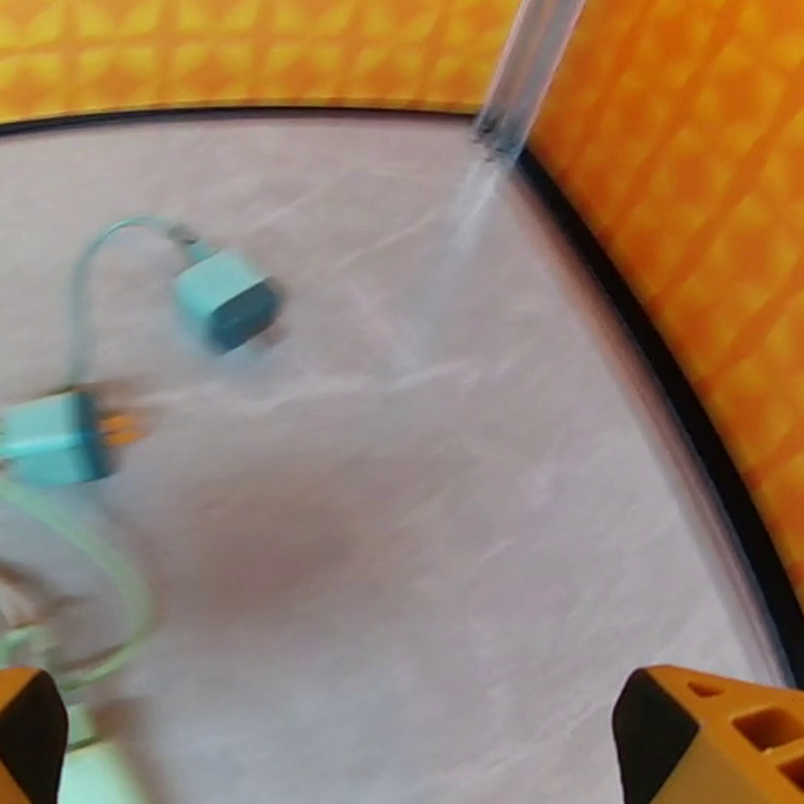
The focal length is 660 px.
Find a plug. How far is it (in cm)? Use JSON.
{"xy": [231, 301], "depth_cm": 31.7}
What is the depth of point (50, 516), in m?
0.253
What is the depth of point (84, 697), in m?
0.216
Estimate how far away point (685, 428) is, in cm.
39.2
